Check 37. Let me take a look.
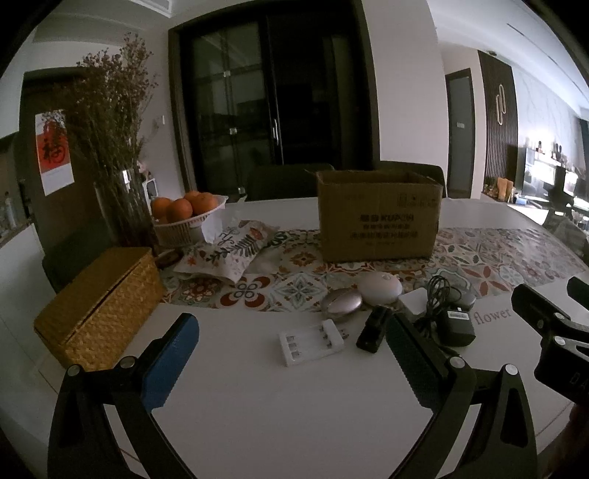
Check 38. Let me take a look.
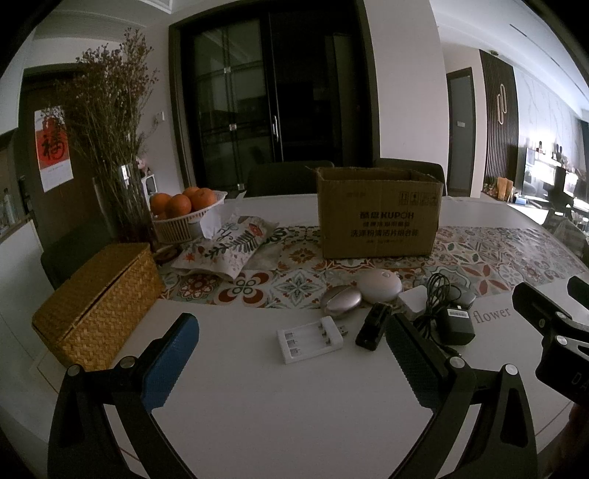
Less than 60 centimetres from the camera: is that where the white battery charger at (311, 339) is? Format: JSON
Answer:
{"answer": true}
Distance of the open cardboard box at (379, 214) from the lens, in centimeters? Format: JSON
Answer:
{"answer_cm": 36.2}
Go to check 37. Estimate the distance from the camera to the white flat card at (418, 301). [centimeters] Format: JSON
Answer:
{"answer_cm": 27.7}
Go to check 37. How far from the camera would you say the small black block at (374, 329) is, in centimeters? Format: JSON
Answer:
{"answer_cm": 24.9}
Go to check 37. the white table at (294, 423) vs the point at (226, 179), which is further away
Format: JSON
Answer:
{"answer": "point at (226, 179)"}
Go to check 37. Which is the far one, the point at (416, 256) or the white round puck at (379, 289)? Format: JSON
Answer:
{"answer": "point at (416, 256)"}
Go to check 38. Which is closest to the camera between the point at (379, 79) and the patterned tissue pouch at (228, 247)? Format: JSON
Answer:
{"answer": "patterned tissue pouch at (228, 247)"}
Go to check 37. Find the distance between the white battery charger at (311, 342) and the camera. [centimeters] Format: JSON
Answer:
{"answer_cm": 26.6}
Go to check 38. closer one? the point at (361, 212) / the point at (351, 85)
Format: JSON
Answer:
{"answer": "point at (361, 212)"}
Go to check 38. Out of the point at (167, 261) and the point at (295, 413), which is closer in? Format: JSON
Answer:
{"answer": "point at (295, 413)"}
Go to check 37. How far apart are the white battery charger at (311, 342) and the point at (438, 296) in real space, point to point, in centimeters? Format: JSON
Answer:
{"answer_cm": 19.5}
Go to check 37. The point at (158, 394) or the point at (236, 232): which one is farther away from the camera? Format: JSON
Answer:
{"answer": "point at (236, 232)"}
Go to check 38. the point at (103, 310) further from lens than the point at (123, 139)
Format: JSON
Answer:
{"answer": false}
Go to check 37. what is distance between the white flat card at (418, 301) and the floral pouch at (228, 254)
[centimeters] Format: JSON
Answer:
{"answer_cm": 31.3}
